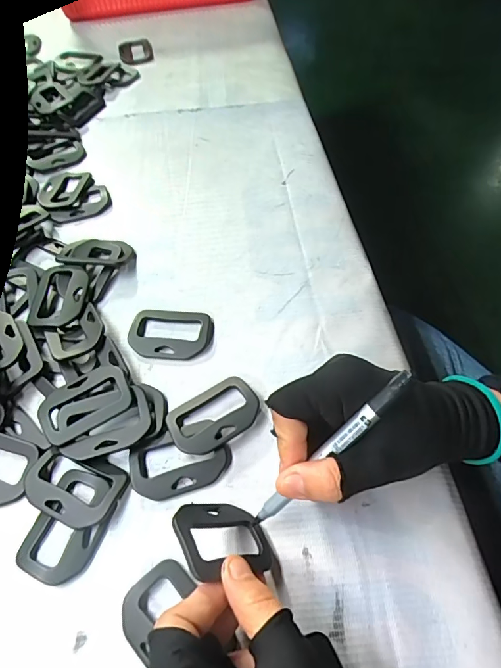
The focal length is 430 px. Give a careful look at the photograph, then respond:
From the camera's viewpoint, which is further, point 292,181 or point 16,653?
point 292,181

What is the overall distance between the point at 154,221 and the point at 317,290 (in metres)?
0.166

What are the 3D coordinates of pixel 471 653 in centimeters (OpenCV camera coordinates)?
(11.2, 16.2, 22.0)

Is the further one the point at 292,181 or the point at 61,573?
the point at 292,181

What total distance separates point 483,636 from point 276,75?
56.3 cm

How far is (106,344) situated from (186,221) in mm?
146

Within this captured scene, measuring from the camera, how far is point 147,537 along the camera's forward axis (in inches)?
10.08

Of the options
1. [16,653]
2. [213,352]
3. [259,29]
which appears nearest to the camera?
[16,653]

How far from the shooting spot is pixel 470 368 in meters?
0.451

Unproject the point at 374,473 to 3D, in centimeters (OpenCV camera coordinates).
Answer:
(6.4, 7.2, 22.3)

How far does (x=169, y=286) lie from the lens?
35.9 centimetres

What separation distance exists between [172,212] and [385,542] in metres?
0.319

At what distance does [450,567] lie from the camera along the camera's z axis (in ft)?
0.790

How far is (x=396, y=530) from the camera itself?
25.2 cm

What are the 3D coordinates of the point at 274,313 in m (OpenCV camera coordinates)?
(0.019, -0.016, 0.340)

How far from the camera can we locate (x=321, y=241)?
0.378m

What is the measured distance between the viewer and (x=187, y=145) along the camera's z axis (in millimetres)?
459

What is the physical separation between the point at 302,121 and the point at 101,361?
342 mm

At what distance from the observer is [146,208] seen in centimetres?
41.2

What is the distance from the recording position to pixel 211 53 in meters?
0.568

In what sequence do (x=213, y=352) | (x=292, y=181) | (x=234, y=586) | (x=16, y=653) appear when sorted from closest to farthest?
(x=234, y=586), (x=16, y=653), (x=213, y=352), (x=292, y=181)

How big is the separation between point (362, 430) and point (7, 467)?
0.754 ft

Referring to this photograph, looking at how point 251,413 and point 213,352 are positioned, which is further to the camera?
point 213,352
